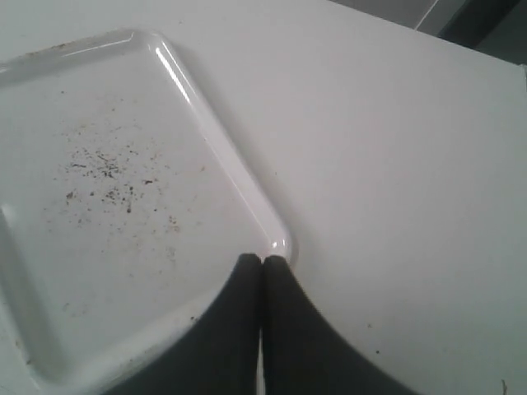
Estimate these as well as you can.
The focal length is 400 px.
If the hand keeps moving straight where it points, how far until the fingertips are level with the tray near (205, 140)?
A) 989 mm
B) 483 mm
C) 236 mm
C)
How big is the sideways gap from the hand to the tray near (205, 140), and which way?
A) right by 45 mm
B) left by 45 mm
B)
